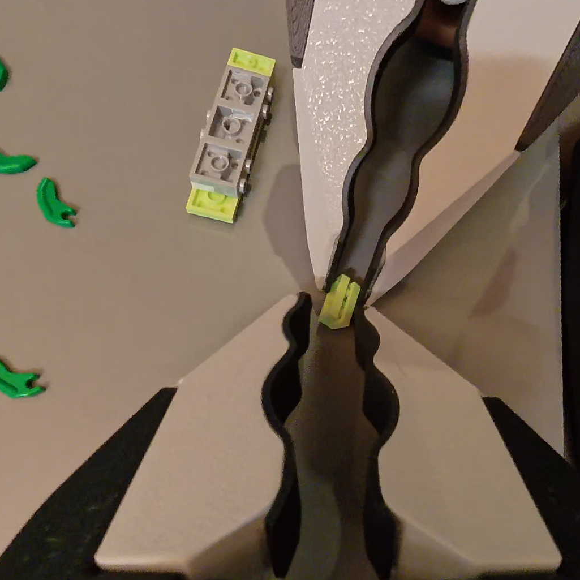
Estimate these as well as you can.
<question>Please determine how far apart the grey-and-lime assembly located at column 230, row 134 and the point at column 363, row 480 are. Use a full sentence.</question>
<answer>Between the grey-and-lime assembly located at column 230, row 134 and the point at column 363, row 480, the distance is 12.7 cm.</answer>
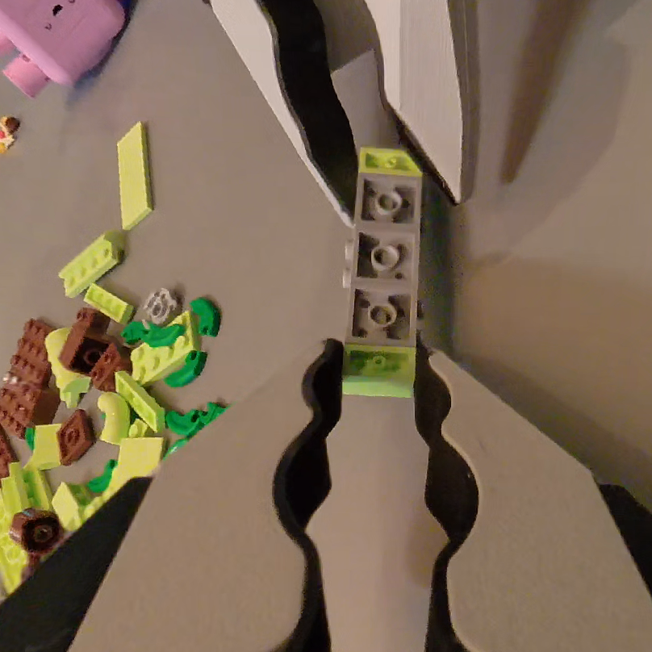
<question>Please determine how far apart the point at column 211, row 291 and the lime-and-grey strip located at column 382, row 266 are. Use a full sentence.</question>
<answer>Between the point at column 211, row 291 and the lime-and-grey strip located at column 382, row 266, the distance is 9.2 cm.</answer>
